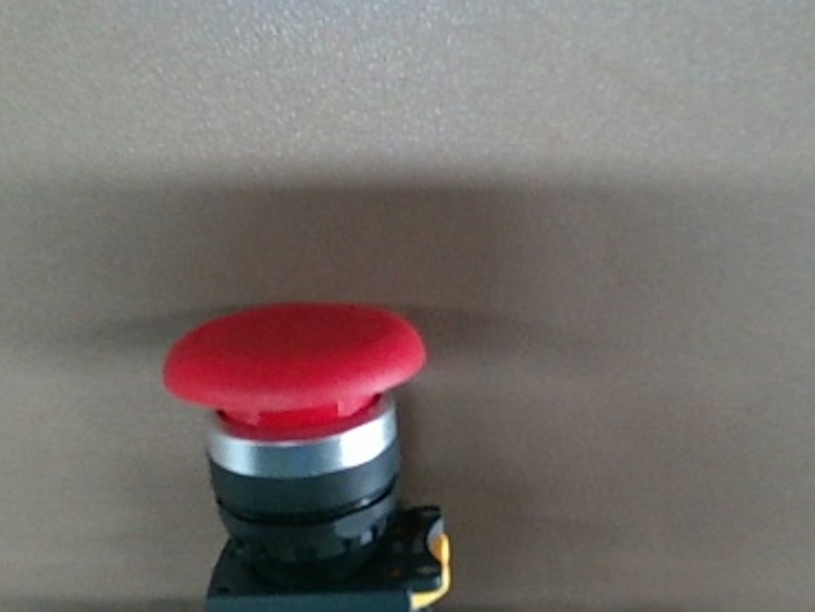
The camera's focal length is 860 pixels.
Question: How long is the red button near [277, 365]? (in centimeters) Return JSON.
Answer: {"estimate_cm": 3.7}

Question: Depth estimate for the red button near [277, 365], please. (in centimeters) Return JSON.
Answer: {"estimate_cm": 12.2}

